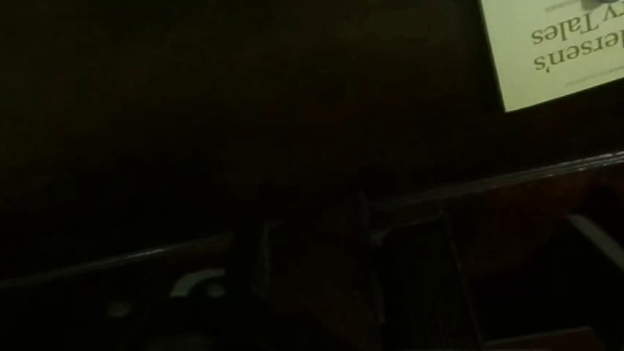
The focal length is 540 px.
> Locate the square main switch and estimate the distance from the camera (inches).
I don't see the square main switch anywhere in the frame.
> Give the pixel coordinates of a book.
(x=549, y=12)
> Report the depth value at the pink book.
I can't see the pink book here.
